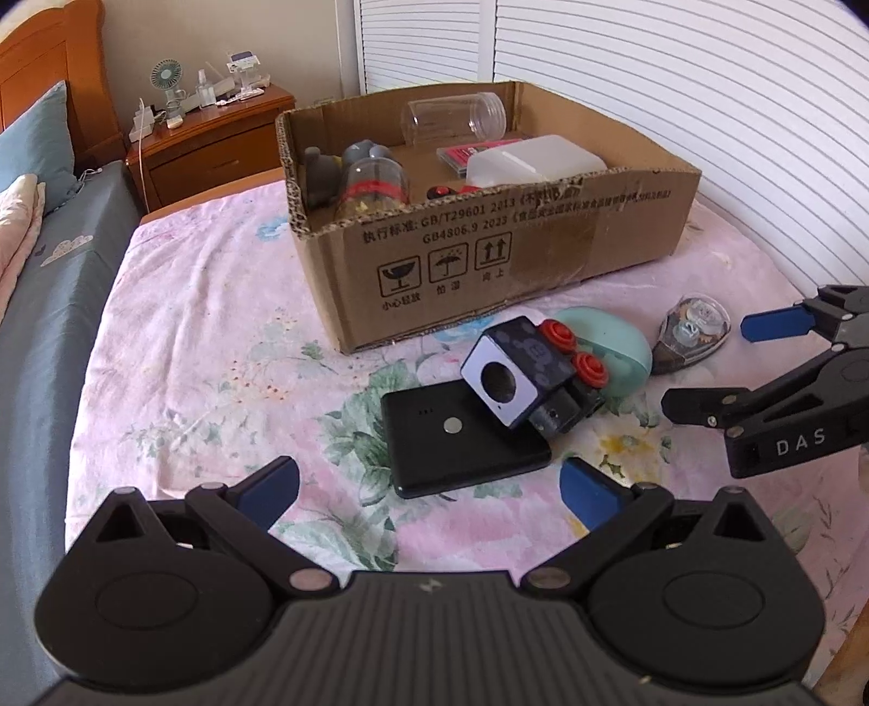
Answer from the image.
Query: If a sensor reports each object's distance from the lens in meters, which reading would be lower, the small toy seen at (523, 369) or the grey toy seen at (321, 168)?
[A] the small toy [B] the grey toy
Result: A
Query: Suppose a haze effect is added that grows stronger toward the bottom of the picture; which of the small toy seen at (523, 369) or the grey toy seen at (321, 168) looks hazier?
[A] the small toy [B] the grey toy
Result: A
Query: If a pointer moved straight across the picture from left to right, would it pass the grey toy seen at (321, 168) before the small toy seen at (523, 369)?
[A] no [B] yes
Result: B
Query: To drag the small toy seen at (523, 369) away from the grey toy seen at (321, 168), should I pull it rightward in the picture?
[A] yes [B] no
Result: A
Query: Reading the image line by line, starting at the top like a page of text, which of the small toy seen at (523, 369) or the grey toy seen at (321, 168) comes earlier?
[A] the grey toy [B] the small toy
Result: A
